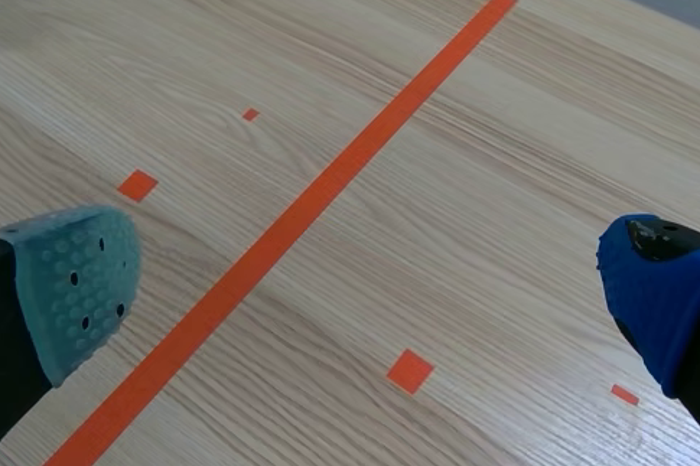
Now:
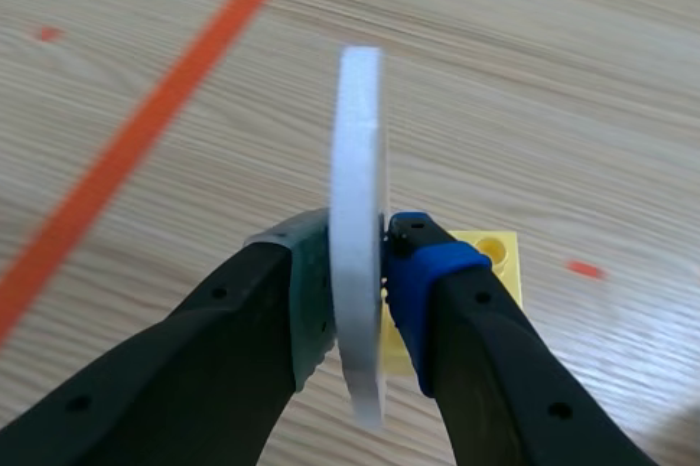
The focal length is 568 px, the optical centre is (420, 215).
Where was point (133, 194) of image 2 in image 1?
[294, 258]
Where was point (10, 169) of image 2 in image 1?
[212, 220]
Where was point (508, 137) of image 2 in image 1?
[585, 269]
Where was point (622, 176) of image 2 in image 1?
hidden
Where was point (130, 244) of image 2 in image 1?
[287, 298]
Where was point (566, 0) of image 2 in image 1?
[661, 152]
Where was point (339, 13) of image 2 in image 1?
[470, 133]
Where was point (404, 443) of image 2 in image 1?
out of view
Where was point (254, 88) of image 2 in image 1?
[394, 188]
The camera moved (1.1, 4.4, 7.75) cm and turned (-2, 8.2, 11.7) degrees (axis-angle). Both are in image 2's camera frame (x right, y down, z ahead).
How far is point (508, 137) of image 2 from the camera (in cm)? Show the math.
In image 1: (585, 269)
Lens distortion: small
Without the rotation = (585, 269) rotated by (2, -8.2, -11.7) degrees = (505, 222)
Disparity in y = 222 - 137 = 85 px
Pixels from centre = 222 - 215 = 7 px
Depth = (focal length × move down - pixels from centre × move ahead) / disparity = (568 × 4.4 - 7 × 7.75) / 85 = (2499.2 - 54.25) / 85 = 2444.95 / 85 = 28.8 cm
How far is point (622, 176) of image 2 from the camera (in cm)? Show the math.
In image 1: hidden, so can't triangulate
Estimated depth ≈ 28.2 cm
